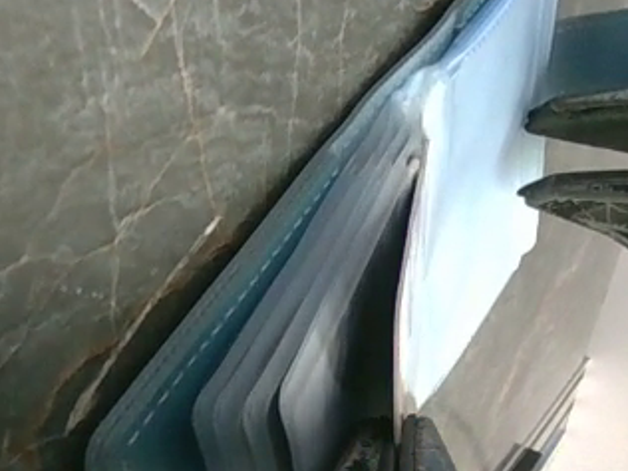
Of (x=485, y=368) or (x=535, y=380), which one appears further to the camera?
(x=535, y=380)

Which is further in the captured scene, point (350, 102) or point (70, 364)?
point (350, 102)

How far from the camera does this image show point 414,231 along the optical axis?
161mm

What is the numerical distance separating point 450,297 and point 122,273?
112mm

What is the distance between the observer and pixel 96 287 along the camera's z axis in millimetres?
97

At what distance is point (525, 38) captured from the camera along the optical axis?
0.19 meters

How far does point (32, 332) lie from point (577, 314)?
1.594 feet

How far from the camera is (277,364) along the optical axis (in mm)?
116

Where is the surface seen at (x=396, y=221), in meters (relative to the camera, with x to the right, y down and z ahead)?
(0.015, -0.002, 0.150)

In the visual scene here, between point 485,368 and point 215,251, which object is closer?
point 215,251

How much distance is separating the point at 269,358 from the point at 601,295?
1.828ft

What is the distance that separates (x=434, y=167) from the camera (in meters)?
0.16

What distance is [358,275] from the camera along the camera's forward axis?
0.14 metres

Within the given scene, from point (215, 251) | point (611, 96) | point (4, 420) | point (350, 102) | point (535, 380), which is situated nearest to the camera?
point (4, 420)

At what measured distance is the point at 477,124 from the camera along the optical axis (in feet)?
0.59

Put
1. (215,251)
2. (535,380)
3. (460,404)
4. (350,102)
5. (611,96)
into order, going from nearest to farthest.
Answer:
(215,251)
(350,102)
(611,96)
(460,404)
(535,380)

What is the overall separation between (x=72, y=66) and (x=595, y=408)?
715mm

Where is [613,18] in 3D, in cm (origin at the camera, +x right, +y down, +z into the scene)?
(7.4, -5.4, 21.3)

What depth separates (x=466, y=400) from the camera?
304 mm

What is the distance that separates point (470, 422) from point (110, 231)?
0.26 metres

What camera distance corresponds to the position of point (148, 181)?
0.10m

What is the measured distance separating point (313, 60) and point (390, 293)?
47 mm

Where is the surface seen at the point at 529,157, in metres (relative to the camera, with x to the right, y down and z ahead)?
(0.057, -0.020, 0.224)
